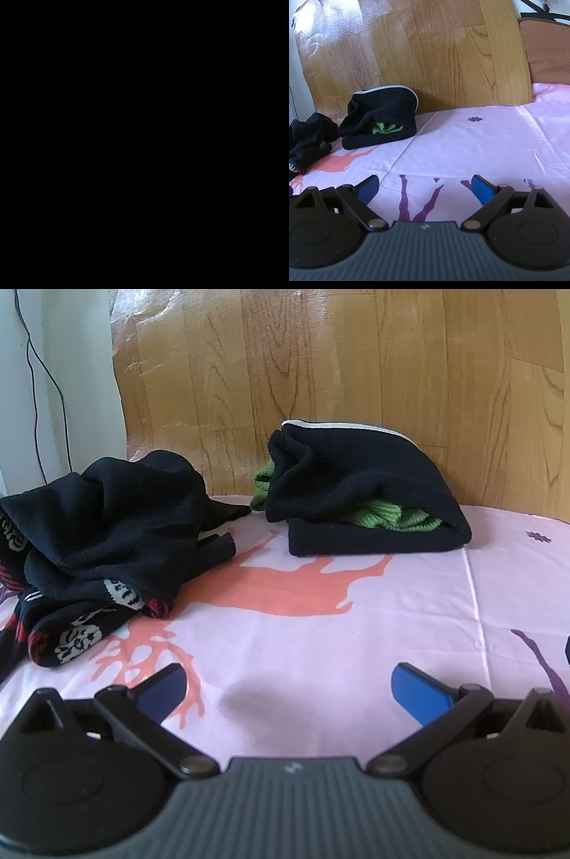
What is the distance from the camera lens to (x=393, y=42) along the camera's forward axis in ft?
1.506

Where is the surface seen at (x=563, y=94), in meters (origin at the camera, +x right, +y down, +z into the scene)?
(0.417, -0.152, 0.359)

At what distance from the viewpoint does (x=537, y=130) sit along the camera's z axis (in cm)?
27.5

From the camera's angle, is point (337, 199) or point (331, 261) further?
point (337, 199)

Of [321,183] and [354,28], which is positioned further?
[354,28]

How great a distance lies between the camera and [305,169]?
1.051 feet

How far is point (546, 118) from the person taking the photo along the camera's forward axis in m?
0.304

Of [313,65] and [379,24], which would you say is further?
[313,65]

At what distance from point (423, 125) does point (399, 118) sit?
3.06 inches

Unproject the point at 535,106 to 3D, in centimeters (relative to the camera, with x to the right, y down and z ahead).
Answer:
(30.6, -10.3, 38.2)

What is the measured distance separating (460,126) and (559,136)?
22.1cm

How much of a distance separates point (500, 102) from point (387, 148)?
1.162ft

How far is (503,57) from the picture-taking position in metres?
0.391

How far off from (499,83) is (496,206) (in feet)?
1.490

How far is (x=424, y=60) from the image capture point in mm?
466

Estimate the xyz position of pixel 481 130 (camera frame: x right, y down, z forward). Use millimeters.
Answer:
(110, -23, 327)

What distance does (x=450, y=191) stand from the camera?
194 millimetres

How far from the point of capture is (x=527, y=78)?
1.283ft

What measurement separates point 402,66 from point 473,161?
40.9 cm

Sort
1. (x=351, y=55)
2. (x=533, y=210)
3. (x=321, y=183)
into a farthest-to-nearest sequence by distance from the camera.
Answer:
1. (x=351, y=55)
2. (x=321, y=183)
3. (x=533, y=210)

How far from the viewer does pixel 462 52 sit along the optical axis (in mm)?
425

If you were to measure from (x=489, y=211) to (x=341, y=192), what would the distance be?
7.9 cm

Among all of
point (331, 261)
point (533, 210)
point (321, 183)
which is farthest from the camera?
point (321, 183)
